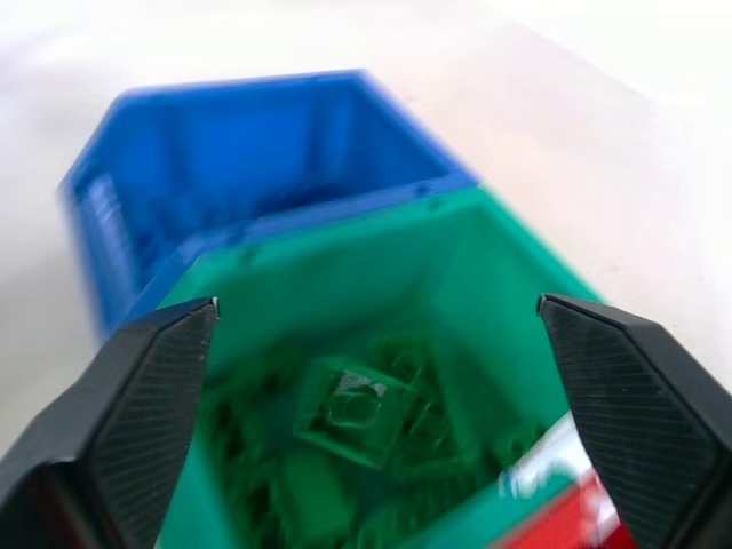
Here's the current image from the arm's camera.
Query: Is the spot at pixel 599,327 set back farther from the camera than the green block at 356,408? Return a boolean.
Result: False
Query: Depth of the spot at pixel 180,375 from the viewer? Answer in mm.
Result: Looks like 78 mm.
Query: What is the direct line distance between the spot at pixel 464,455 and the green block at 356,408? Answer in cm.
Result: Straight line: 4.9 cm.
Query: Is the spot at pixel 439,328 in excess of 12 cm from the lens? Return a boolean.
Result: True
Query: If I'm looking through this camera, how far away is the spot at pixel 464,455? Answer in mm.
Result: Roughly 186 mm.
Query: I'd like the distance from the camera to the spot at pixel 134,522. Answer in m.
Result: Close to 0.061 m.
